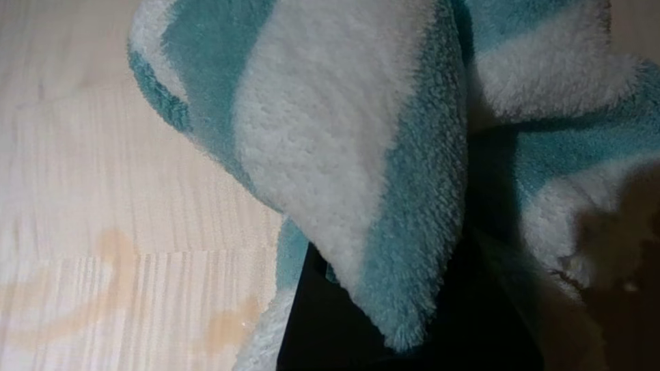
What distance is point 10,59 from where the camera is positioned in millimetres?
392

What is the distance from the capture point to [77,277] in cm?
32.6

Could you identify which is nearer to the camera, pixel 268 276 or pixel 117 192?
pixel 268 276

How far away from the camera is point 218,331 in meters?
0.28

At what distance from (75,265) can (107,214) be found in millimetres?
46

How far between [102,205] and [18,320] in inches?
4.48

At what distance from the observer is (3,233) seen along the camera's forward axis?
1.191 feet

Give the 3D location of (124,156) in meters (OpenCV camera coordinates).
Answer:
(-0.150, -0.021, 0.324)

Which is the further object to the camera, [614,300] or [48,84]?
[48,84]

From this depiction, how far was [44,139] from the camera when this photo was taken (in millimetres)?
360

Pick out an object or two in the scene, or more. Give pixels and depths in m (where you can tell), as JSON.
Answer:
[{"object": "cloth", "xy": [333, 91]}, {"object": "brownish stain", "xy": [78, 320], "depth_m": 0.320}]

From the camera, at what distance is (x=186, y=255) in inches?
11.48

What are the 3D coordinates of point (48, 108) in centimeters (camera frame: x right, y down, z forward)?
(-23.0, -6.3, 36.3)

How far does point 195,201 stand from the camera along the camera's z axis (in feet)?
0.96

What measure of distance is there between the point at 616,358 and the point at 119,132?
0.34m

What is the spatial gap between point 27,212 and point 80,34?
149mm

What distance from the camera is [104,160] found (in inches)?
13.02

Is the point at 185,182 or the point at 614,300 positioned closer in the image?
the point at 614,300
